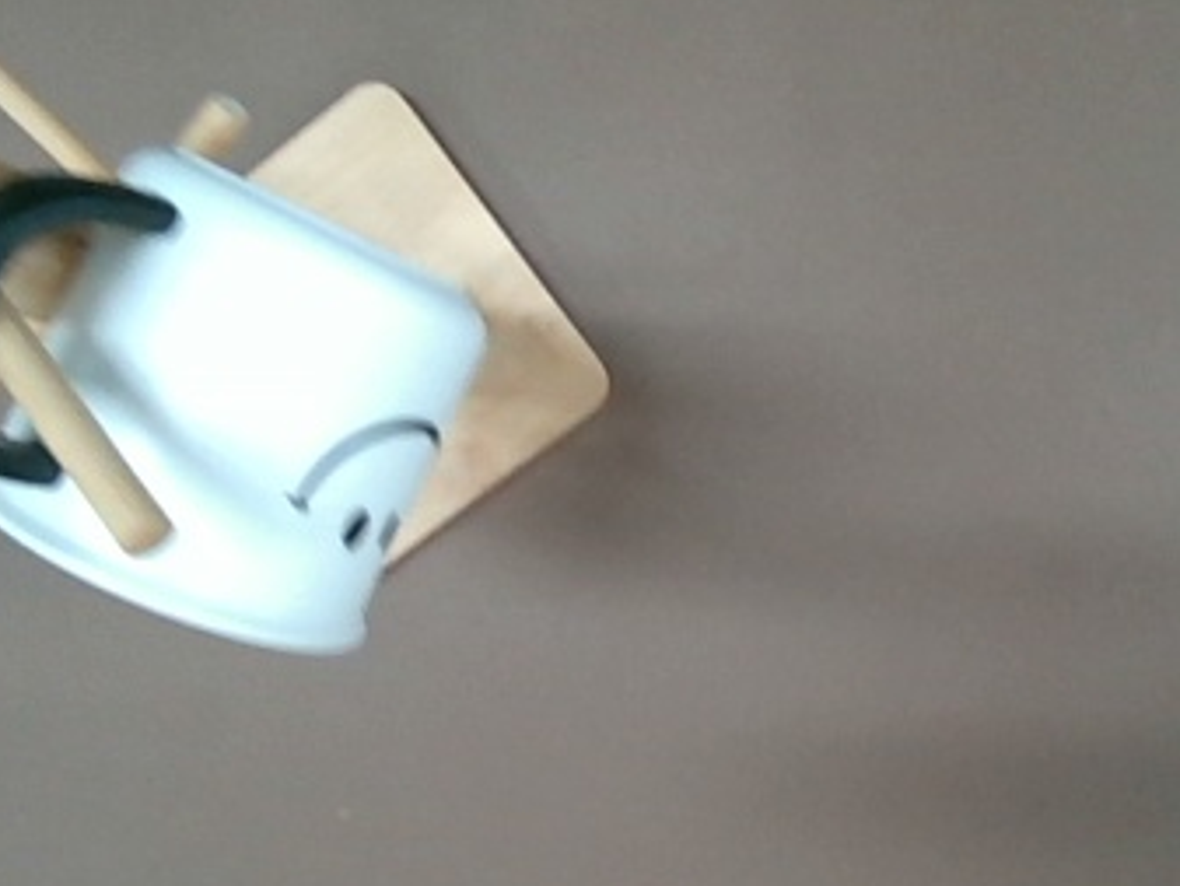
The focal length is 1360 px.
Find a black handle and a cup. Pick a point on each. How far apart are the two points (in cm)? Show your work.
Black handle: pixel (1, 222), depth ≈ 25.3 cm
Cup: pixel (281, 369), depth ≈ 27.6 cm
Gap across the image ≈ 5.1 cm
Depth gap = 27.6 - 25.3 = 2.3 cm
Straight-line distance = √(gap across the image² + depth gap²) = √(5.1² + 2.3²) = 5.6 cm
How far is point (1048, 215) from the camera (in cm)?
56.0
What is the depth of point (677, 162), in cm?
56.1
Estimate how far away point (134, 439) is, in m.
0.271
